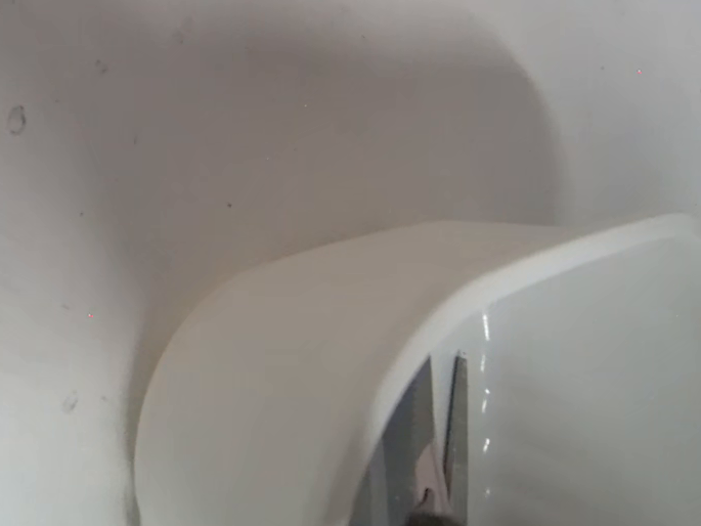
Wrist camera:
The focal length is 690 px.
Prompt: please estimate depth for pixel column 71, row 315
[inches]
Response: About 5.7 in

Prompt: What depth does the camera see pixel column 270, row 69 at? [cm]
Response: About 17.8 cm

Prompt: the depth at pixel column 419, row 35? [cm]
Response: About 22.3 cm

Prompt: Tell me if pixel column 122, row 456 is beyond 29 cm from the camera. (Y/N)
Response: N

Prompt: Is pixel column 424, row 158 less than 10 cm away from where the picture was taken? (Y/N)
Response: N

